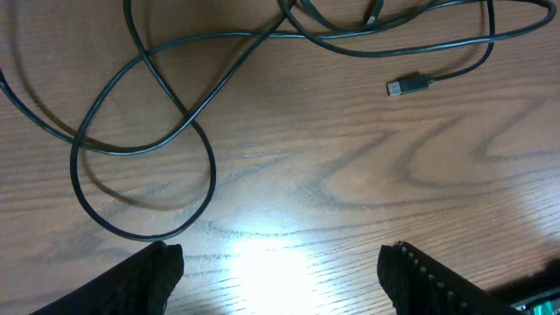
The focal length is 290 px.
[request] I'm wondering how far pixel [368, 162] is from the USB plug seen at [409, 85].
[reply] 85mm.
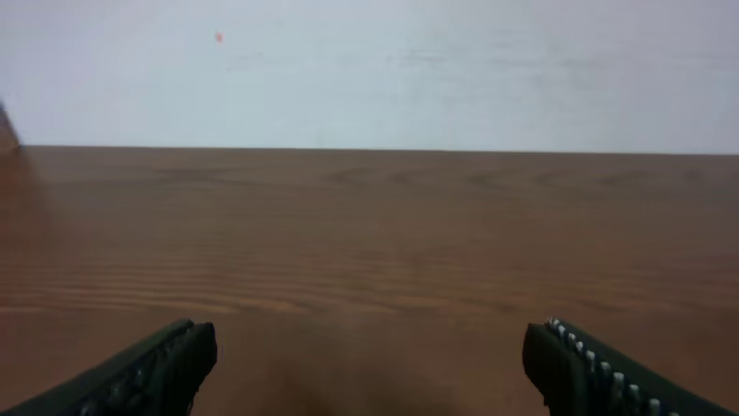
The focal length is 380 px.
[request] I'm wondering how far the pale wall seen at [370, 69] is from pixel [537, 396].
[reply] 458mm.
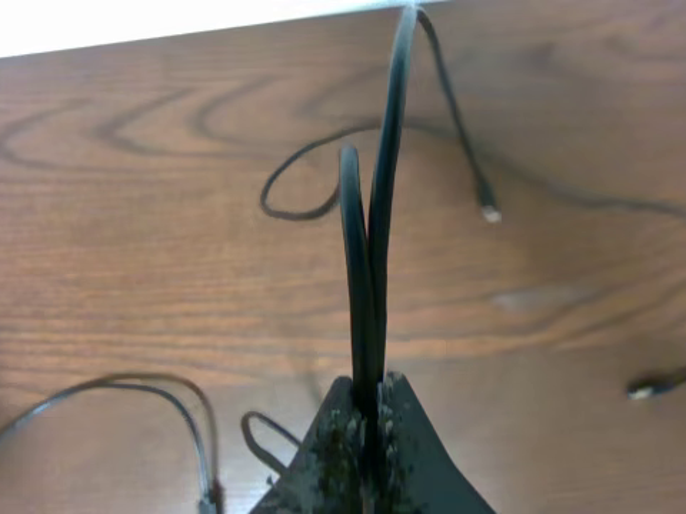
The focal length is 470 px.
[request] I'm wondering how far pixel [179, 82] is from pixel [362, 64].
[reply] 187mm.
